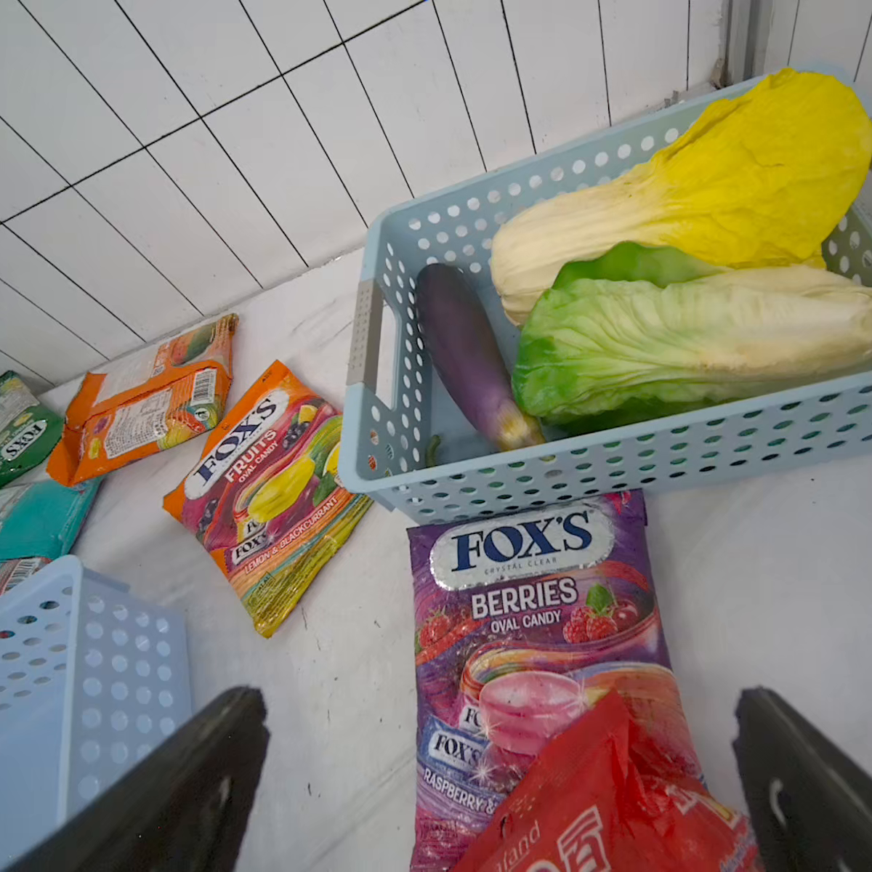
- the orange bag near [152, 401] lateral position vs fingertips (cm; count right as positive): -30.2
- forward distance from the jaw tips along the gripper's pointing direction to the orange bag near [152, 401] (cm): 32.5
